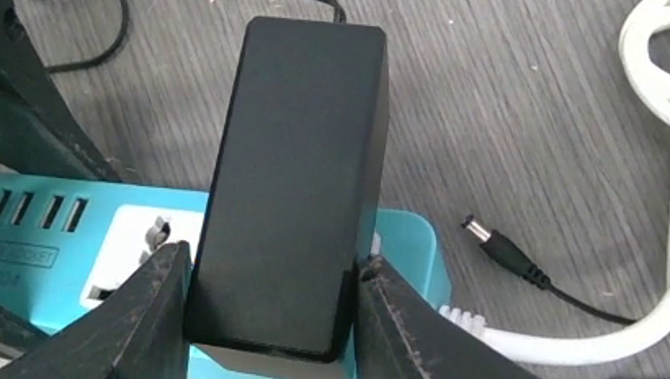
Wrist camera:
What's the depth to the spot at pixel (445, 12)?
248 mm
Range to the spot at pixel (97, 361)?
85 mm
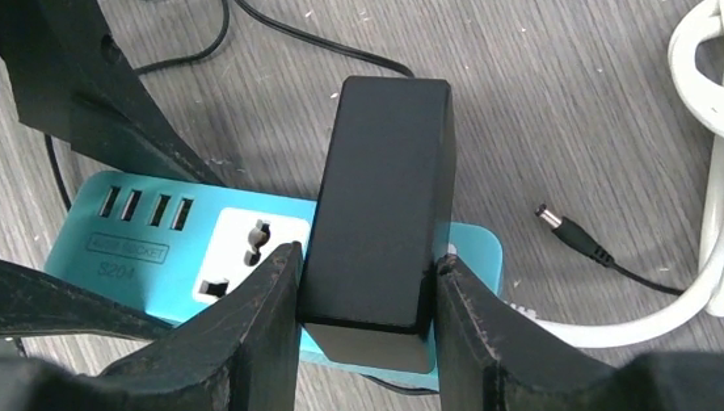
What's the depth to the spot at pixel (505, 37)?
217 mm
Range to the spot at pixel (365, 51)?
226 mm
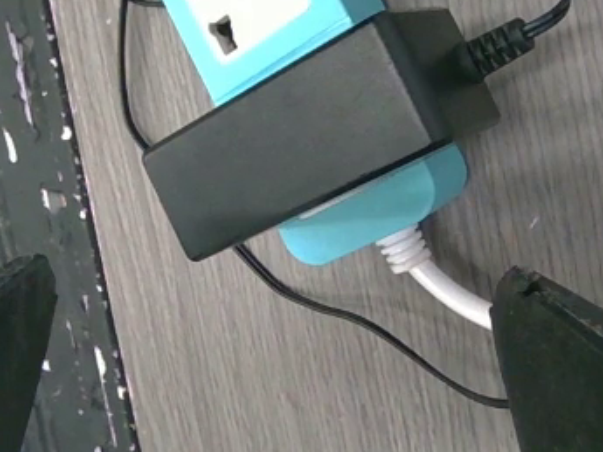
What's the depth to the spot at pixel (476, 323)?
219 mm
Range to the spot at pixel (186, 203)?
175 mm
